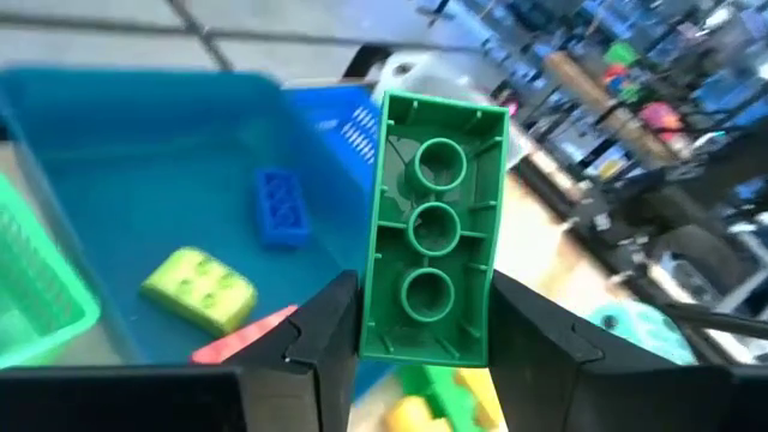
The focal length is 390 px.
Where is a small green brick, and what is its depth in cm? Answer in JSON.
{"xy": [193, 283], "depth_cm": 23.2}
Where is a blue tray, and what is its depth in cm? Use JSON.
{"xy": [148, 143], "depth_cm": 30.0}
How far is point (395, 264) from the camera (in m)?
0.102
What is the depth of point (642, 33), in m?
3.131
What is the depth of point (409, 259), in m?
0.102
